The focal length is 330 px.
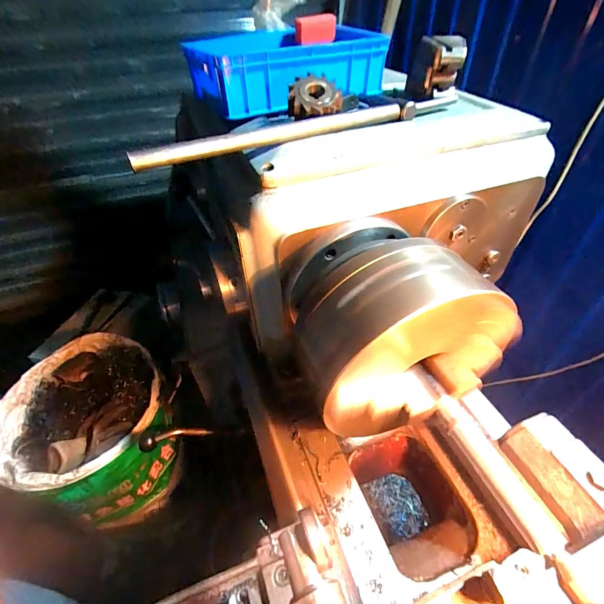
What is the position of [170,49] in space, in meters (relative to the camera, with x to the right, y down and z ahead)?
(-0.472, -0.904, 1.191)

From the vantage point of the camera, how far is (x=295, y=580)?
0.254 metres

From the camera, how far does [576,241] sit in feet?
2.915

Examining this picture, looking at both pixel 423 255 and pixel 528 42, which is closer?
pixel 423 255

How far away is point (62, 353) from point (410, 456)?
975mm

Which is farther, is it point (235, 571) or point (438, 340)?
point (235, 571)

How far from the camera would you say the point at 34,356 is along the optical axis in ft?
3.808

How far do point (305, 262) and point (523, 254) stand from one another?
2.994ft

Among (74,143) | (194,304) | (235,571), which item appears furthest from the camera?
(74,143)

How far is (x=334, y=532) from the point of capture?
0.443 meters

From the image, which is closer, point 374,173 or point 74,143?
point 374,173

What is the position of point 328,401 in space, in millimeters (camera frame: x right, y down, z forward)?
(27, 102, 341)

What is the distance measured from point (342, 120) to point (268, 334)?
344 millimetres

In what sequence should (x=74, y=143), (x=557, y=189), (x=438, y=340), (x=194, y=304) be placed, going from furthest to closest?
(x=74, y=143)
(x=557, y=189)
(x=194, y=304)
(x=438, y=340)

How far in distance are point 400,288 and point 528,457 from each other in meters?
0.369

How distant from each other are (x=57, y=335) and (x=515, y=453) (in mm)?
1424

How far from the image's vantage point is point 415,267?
12.88 inches

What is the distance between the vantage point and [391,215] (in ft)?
1.467

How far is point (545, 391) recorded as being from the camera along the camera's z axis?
1030 millimetres

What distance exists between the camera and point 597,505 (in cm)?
40.9

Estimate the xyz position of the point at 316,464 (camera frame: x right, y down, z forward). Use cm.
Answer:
(2.2, 24.6, 50.4)

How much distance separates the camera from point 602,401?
0.891 metres

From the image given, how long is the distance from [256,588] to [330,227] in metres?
0.426
